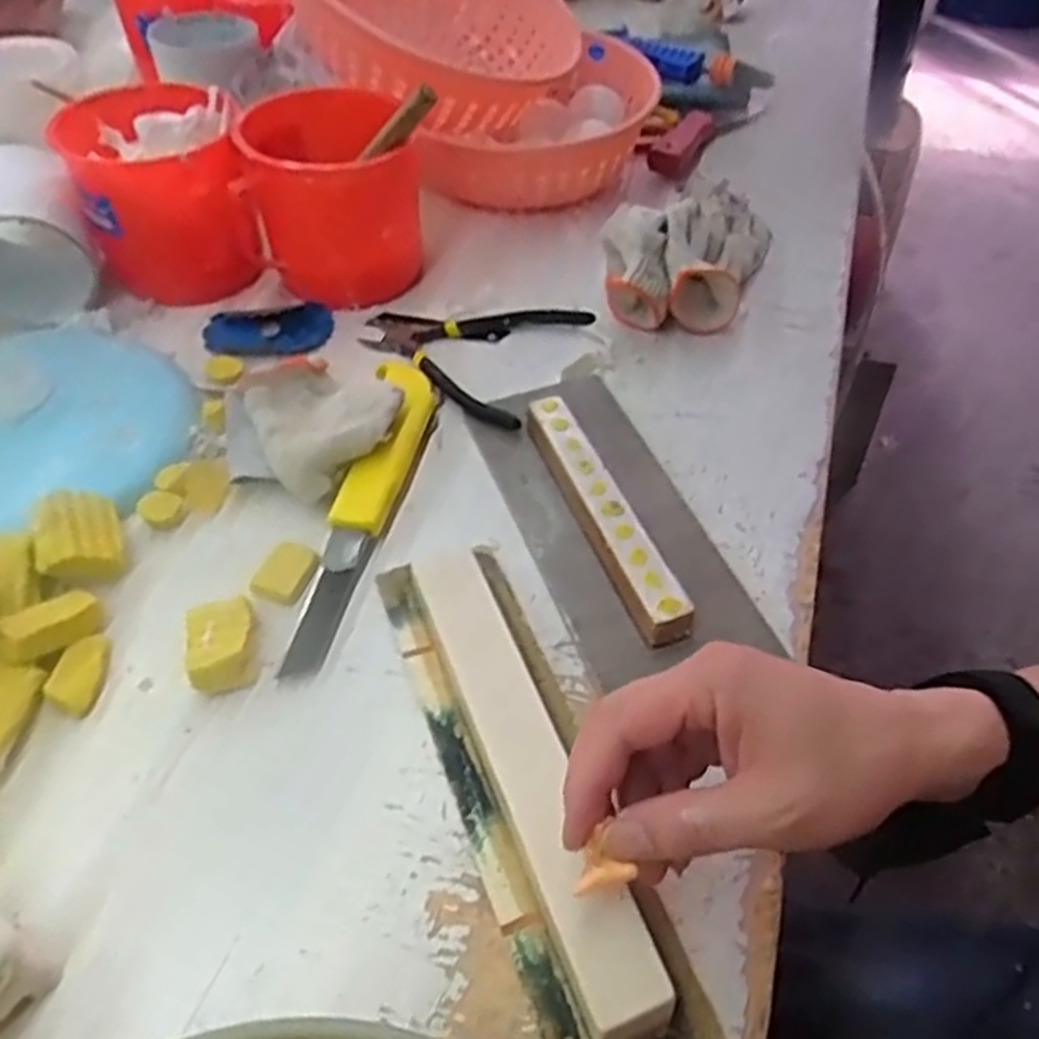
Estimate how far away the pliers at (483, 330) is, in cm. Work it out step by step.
Opposite edges: (366, 322), (595, 321)
Actual size across the view ~ 15.8 cm
Size in the image = sqrt((595 - 366)**2 + (322 - 321)**2) = 229 px
Focal length ~ 910 px
Depth = focal length * actual size / size in the image = 910 * 15.8 / 229 = 62.8 cm
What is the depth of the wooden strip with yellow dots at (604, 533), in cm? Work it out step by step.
Opposite edges: (531, 401), (680, 640)
Actual size across the view ~ 15.7 cm
Size in the image = sqrt((680 - 531)**2 + (640 - 401)**2) = 282 px
Depth = focal length * actual size / size in the image = 910 * 15.7 / 282 = 50.7 cm
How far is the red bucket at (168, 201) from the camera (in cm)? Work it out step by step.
Opposite edges: (132, 84), (175, 306)
Actual size across the view ~ 15.8 cm
Size in the image = sqrt((175 - 132)**2 + (306 - 84)**2) = 226 px
Depth = focal length * actual size / size in the image = 910 * 15.8 / 226 = 63.6 cm
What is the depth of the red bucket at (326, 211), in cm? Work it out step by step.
Opposite edges: (336, 86), (336, 310)
Actual size across the view ~ 15.9 cm
Size in the image = 310 - 86 = 224 px
Depth = focal length * actual size / size in the image = 910 * 15.9 / 224 = 64.6 cm
